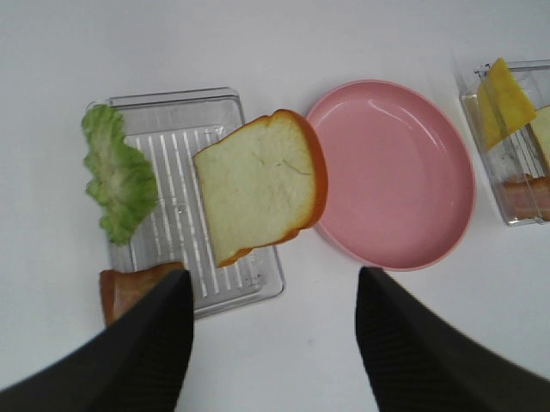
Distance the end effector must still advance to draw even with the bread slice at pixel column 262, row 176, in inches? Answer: The bread slice at pixel column 262, row 176: 8.7 in.
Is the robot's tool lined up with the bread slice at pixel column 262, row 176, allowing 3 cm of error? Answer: No.
